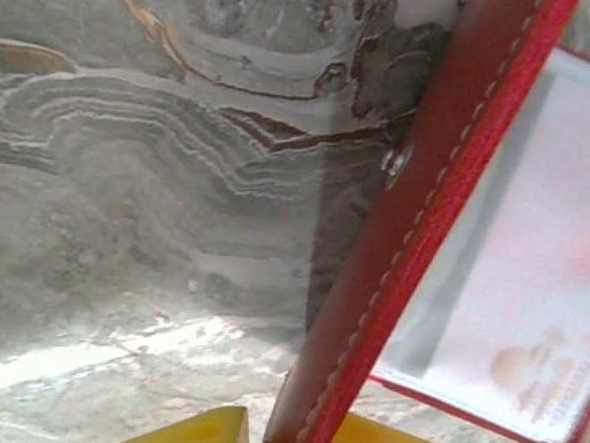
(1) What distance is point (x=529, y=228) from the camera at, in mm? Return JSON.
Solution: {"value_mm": 138}
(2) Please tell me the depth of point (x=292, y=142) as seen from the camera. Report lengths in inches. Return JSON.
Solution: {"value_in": 4.9}
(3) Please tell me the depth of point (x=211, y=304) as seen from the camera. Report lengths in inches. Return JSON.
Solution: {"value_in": 4.9}
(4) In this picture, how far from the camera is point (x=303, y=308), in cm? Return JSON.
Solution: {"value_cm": 13.8}
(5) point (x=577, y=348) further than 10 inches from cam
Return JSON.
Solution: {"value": false}
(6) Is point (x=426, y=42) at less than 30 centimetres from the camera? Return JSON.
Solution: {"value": true}
